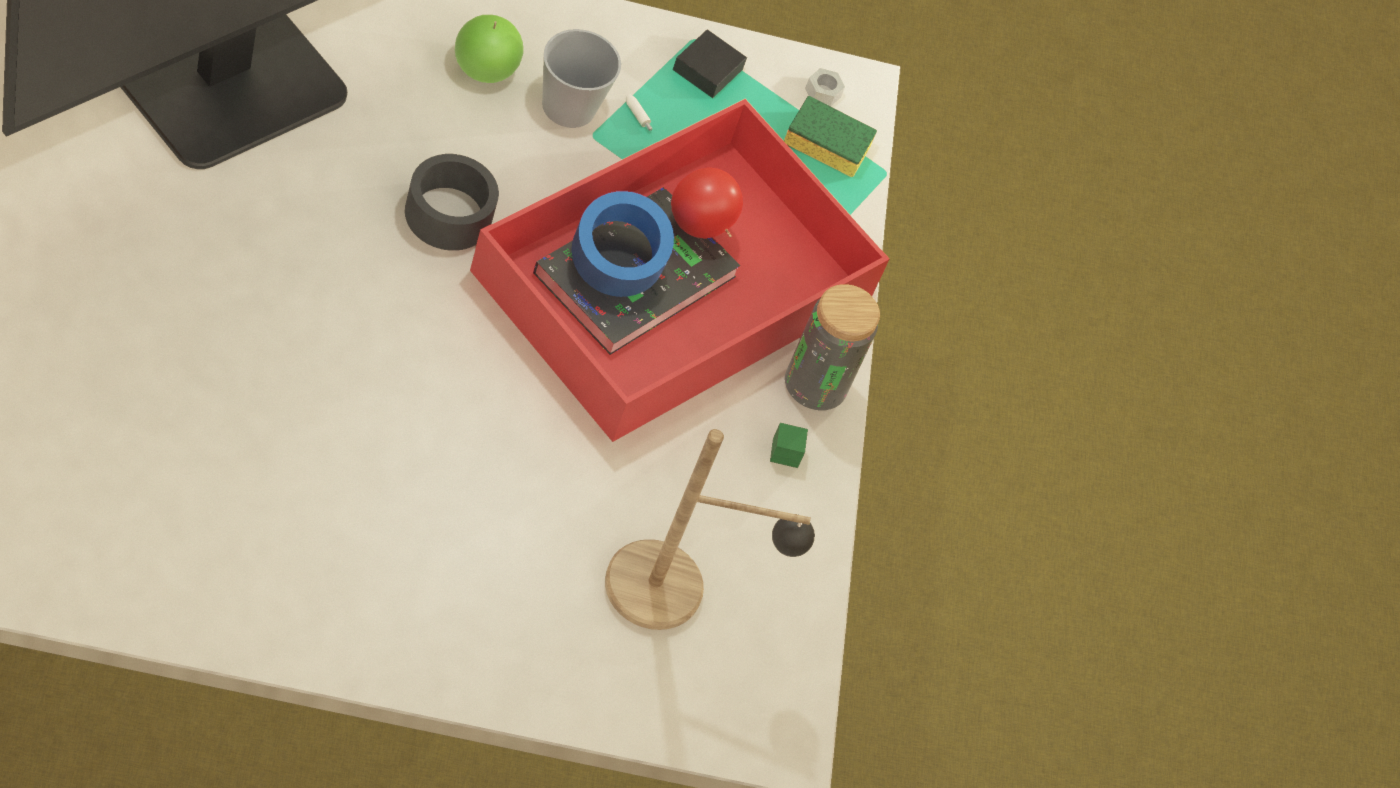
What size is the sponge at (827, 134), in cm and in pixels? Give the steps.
Physical span ≈ 9.2 cm
Edge pixels: (794, 118), (865, 153)
Span in the image = sqrt((865 - 794)^2 + (153 - 118)^2) = 79 px
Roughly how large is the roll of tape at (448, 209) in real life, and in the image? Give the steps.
Physical span ≈ 10.9 cm
Edge pixels: (438, 247), (463, 156)
Span in the image = sqrt((463 - 438)^2 + (247 - 156)^2) = 94 px
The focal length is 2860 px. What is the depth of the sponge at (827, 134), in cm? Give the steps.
Distance = focal length * physical span / span in the image = 2860 * 9.2 / 79 = 333.1 cm
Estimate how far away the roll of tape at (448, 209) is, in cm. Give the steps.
Distance = focal length * physical span / span in the image = 2860 * 10.9 / 94 = 331.6 cm
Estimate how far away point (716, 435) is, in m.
2.73
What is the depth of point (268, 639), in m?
2.84
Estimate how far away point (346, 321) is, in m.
3.07
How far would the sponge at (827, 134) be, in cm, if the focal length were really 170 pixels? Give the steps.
Distance = focal length * physical span / span in the image = 170 * 9.2 / 79 = 19.8 cm
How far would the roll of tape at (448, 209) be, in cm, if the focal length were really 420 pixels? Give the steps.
Distance = focal length * physical span / span in the image = 420 * 10.9 / 94 = 48.7 cm
